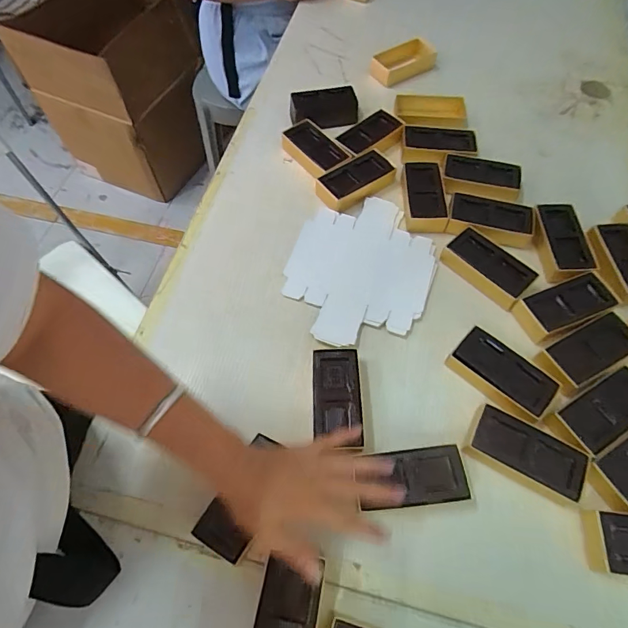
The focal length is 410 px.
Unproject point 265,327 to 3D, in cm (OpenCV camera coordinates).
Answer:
(-6.4, 1.8, 53.0)

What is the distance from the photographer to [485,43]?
1.07 m

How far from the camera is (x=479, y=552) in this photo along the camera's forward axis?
0.41 metres

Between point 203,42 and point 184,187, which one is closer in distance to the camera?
point 203,42

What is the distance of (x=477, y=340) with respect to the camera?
18.93 inches

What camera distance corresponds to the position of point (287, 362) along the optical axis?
19.78 inches

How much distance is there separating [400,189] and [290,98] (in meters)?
0.25

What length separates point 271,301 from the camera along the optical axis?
54.4 centimetres

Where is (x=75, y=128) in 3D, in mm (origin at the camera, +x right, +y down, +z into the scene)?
(-823, -640, 1403)

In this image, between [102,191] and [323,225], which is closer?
[323,225]

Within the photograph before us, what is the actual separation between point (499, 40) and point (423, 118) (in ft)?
2.11

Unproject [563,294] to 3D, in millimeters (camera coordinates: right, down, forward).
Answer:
(307, -24, 500)

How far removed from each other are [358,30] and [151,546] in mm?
942

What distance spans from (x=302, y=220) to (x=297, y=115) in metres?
0.22

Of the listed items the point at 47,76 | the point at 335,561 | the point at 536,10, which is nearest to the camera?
the point at 335,561

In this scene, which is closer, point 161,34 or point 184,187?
point 161,34

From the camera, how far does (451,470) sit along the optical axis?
1.365 ft

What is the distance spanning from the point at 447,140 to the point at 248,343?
0.45 metres

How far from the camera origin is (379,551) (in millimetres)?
408

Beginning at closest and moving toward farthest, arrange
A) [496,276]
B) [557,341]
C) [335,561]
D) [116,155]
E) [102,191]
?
[335,561] < [557,341] < [496,276] < [116,155] < [102,191]

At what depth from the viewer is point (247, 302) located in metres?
0.55

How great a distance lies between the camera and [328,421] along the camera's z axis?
0.44 metres

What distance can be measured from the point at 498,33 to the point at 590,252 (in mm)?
817
